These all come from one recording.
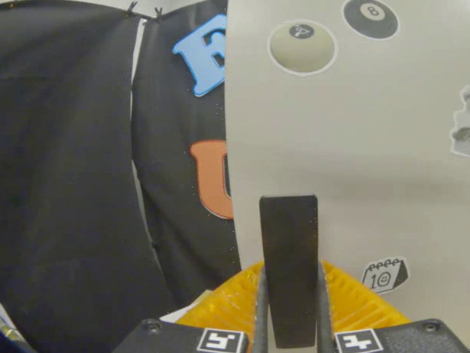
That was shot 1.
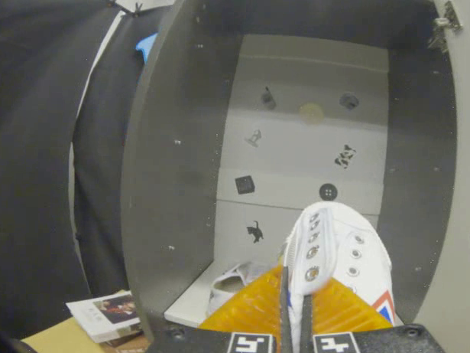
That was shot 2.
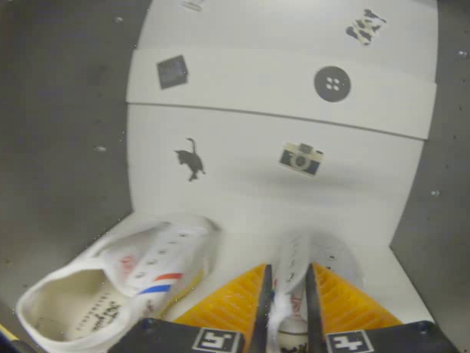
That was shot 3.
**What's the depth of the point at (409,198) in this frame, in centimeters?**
21.6

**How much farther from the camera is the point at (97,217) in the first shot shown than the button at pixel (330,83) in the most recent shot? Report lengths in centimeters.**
62.9

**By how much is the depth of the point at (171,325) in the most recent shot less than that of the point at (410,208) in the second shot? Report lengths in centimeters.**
21.7

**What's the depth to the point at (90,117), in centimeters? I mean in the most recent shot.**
20.7

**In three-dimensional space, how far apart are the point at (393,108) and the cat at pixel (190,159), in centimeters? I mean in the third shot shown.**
21.0

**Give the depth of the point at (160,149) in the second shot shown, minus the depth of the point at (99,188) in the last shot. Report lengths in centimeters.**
3.8

